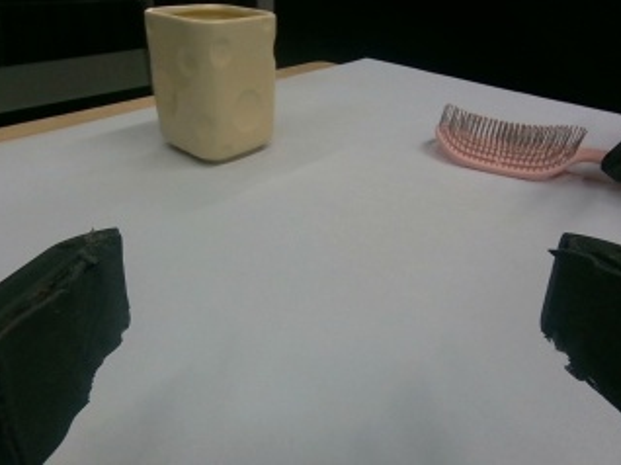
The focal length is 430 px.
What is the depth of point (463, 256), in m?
0.262
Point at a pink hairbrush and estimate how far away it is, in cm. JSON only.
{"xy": [514, 149], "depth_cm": 36.4}
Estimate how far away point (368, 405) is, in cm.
17.4
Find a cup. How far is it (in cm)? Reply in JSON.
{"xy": [209, 40], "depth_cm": 29.5}
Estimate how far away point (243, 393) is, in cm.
17.6
